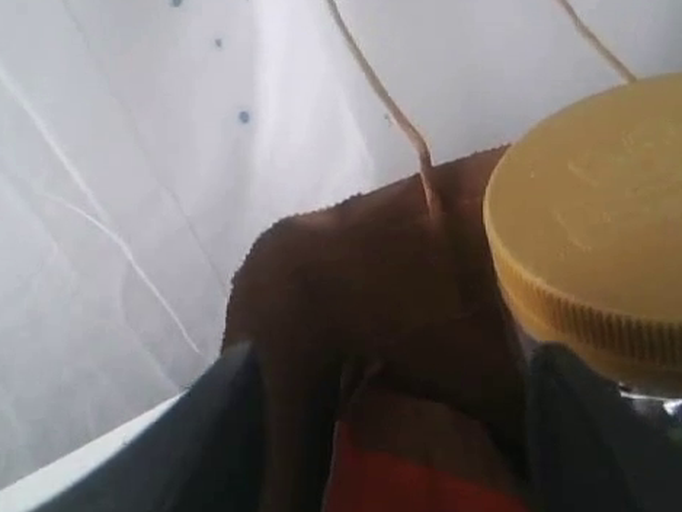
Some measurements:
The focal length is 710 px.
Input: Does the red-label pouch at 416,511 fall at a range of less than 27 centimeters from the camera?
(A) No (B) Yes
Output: (B) Yes
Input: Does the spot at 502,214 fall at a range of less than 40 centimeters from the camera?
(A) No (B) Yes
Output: (B) Yes
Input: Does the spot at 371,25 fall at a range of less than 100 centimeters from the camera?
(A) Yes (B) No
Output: (A) Yes
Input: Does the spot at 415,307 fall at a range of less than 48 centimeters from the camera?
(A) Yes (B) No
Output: (A) Yes
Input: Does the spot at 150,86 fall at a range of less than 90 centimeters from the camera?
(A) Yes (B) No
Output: (A) Yes
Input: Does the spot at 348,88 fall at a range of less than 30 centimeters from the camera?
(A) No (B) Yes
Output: (A) No
